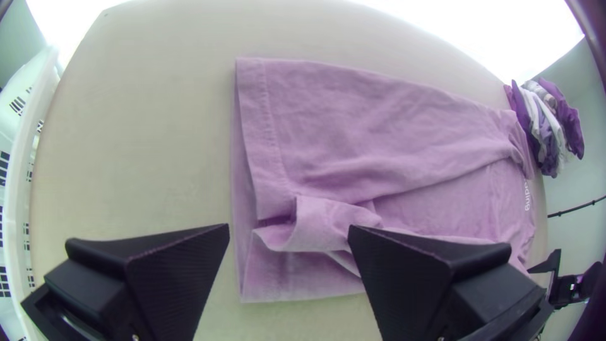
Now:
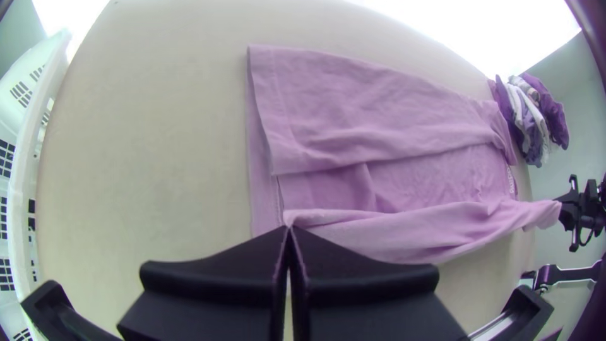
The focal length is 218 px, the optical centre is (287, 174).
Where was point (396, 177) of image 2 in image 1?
[406, 211]
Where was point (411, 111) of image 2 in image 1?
[426, 130]
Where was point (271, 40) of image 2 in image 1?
[264, 51]
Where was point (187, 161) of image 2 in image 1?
[165, 202]
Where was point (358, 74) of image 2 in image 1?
[366, 88]
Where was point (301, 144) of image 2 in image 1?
[294, 181]
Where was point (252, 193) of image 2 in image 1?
[237, 239]
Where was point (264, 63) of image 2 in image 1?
[253, 80]
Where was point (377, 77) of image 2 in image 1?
[388, 92]
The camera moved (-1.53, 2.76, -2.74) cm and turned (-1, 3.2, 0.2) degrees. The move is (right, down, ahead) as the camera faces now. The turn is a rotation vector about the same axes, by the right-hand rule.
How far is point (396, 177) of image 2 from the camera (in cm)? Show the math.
Same point in image 1: (406, 211)
Lens distortion: too large to triangulate
Depth ≈ 20.7 cm
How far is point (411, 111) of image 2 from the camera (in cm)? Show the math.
Same point in image 1: (426, 130)
Lens distortion: too large to triangulate
Depth ≈ 23.9 cm
